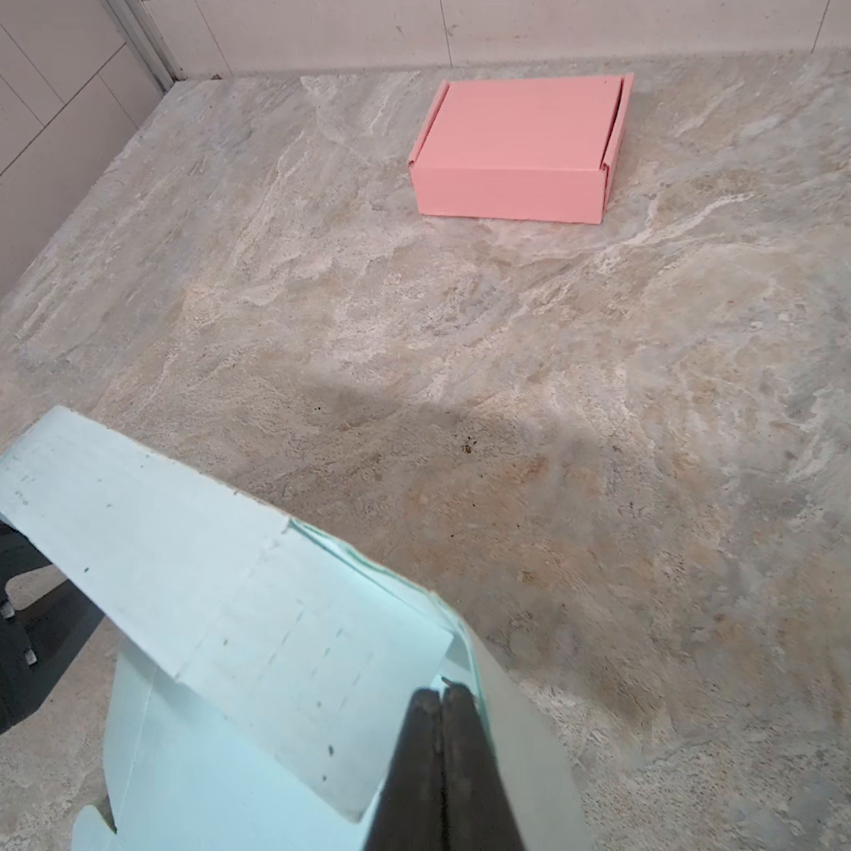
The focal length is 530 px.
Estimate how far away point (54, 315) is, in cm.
50.8
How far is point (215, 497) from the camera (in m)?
0.143
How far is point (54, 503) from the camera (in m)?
0.165
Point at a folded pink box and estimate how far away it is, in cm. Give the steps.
Pixel: (519, 149)
Edge pixels: (417, 139), (619, 149)
Apparent span = √((619 - 417)² + (149 - 139)²) = 202 px
Real span ≈ 15.8 cm
Depth = focal length · real span / apparent span = 530 · 15.8 / 202 = 41.5 cm
